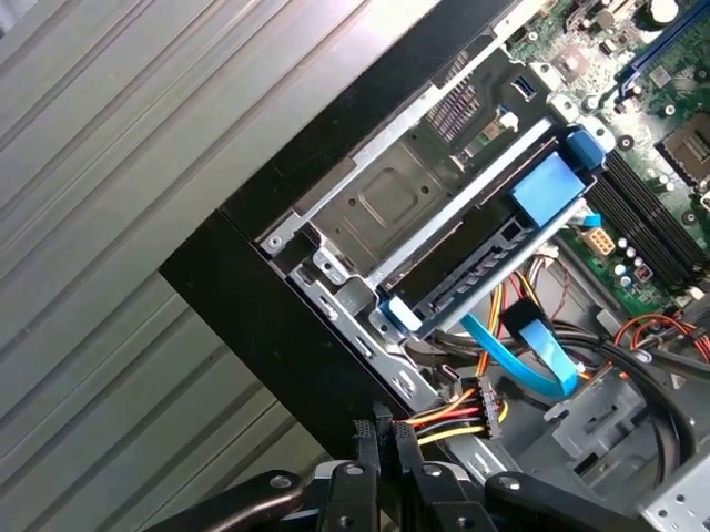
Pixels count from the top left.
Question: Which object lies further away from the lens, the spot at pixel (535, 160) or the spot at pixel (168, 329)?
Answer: I think the spot at pixel (168, 329).

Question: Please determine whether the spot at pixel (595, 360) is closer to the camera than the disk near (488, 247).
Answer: No.

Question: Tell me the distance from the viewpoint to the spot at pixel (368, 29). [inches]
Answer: That's 13.3 inches.

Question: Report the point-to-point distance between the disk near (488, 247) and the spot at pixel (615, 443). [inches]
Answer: It comes to 9.9 inches.

